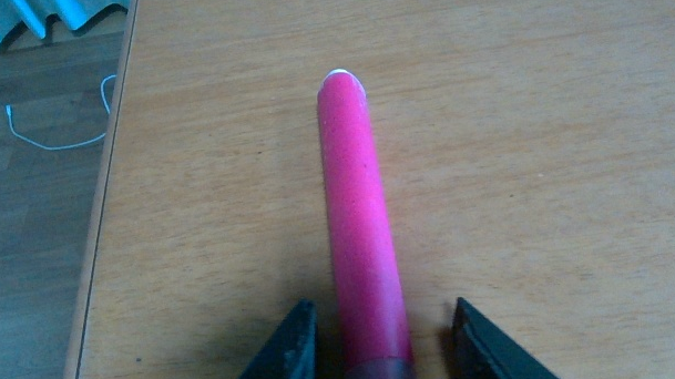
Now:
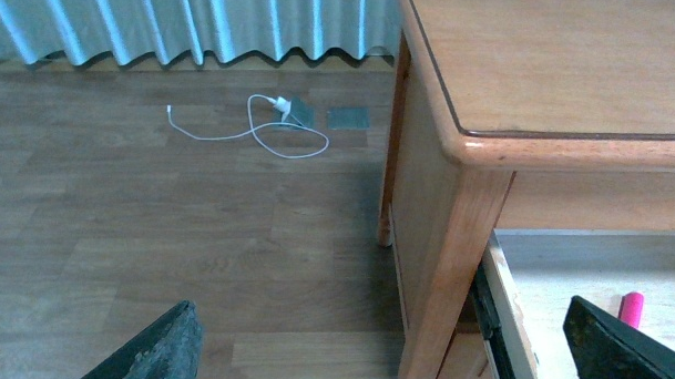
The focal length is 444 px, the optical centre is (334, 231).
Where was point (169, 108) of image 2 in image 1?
[8, 108]
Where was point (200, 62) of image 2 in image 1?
[41, 35]
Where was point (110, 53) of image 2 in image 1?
out of view
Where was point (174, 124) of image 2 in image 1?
[17, 132]
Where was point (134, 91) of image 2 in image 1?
out of view
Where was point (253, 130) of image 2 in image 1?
hidden
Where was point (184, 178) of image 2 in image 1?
[35, 212]
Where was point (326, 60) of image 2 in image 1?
hidden
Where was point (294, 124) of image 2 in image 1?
hidden
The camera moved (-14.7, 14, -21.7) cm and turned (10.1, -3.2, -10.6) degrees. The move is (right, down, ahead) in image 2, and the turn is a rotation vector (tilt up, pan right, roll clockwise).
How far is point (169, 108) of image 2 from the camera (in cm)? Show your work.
In image 1: (8, 108)
Lens distortion: small
Corrected for the turn = (8, 108) rotated by (-10.1, 3.2, 10.6) degrees = (76, 141)
Disparity in x = 76 - 169 = -93 px
Pixels from centre = 76 - 334 = -258 px
Depth = (focal length * move right - pixels from centre * move ahead) / disparity = (444 * (-14.7) - (-258) * (-21.7)) / (-93) = (-6526.8 - 5598.6) / (-93) = -12125.4 / (-93) = 130.4 cm
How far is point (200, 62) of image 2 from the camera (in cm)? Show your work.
In image 1: (41, 35)
Lens distortion: small
Corrected for the turn = (41, 35) rotated by (-10.1, 3.2, 10.6) degrees = (123, 84)
Disparity in x = 123 - 200 = -77 px
Pixels from centre = 123 - 334 = -211 px
Depth = (focal length * move right - pixels from centre * move ahead) / disparity = (444 * (-14.7) - (-211) * (-21.7)) / (-77) = (-6526.8 - 4578.7) / (-77) = -11105.5 / (-77) = 144.2 cm
